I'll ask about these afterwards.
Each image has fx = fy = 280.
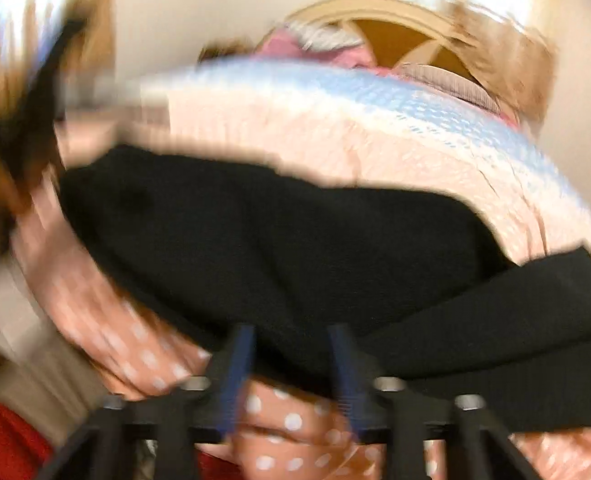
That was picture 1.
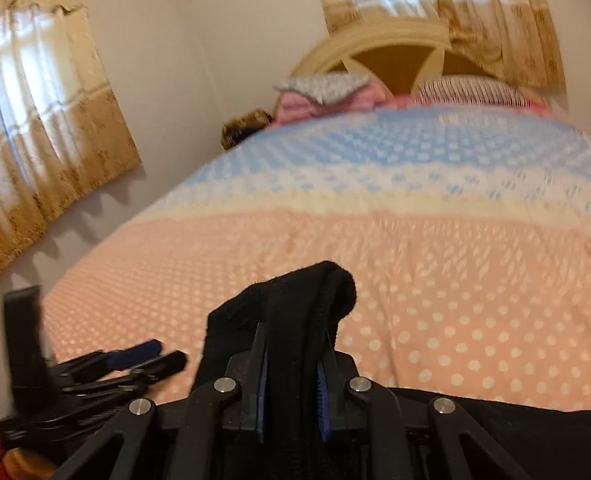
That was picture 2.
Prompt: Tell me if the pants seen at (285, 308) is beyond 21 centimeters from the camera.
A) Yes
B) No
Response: B) No

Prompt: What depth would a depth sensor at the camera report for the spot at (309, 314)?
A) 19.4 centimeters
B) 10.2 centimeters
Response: B) 10.2 centimeters

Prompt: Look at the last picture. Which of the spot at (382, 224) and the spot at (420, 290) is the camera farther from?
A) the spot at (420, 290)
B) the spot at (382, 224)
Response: B) the spot at (382, 224)

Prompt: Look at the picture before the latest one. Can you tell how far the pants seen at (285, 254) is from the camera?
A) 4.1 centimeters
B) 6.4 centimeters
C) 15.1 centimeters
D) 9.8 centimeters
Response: C) 15.1 centimeters

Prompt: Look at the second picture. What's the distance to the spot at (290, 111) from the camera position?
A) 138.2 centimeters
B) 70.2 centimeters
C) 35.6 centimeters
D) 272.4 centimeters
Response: A) 138.2 centimeters

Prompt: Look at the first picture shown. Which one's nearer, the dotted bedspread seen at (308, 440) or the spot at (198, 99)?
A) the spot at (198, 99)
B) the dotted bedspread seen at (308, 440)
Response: B) the dotted bedspread seen at (308, 440)

